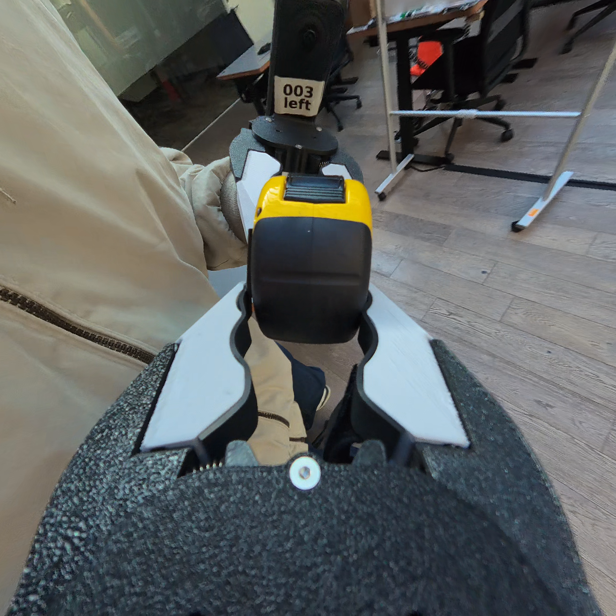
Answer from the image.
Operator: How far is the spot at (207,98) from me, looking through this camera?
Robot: about 4837 millimetres
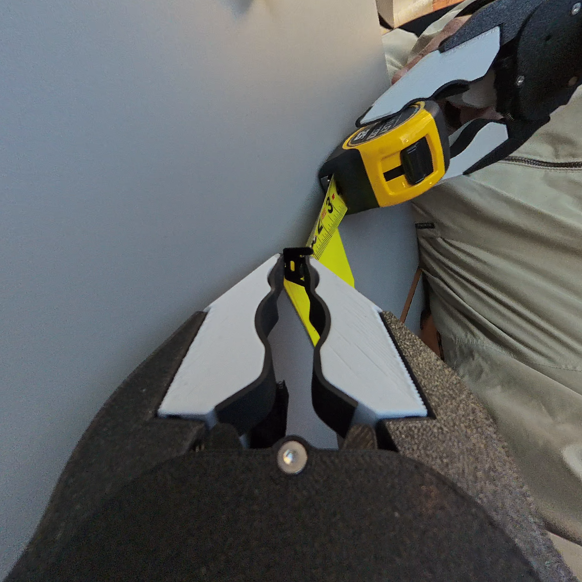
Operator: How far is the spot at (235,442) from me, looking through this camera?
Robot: about 58 millimetres
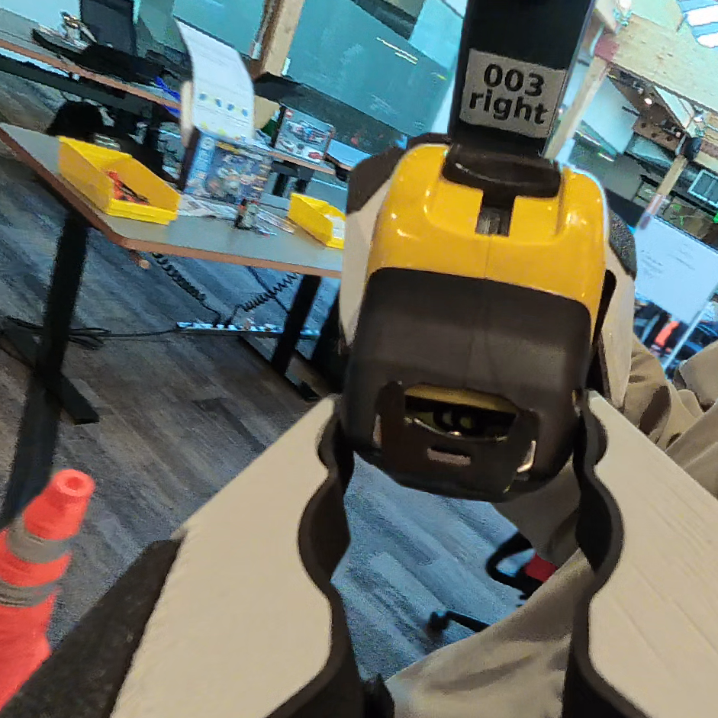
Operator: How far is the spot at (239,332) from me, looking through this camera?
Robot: about 3377 millimetres
